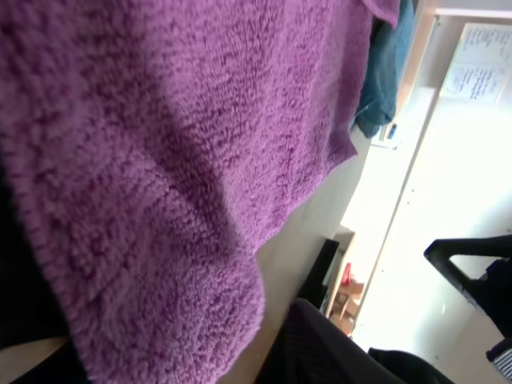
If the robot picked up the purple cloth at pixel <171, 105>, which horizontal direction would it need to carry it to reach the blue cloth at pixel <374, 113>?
Right
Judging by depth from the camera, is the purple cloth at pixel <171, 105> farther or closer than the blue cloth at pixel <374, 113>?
Closer
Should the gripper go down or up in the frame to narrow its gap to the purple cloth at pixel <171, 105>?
Up
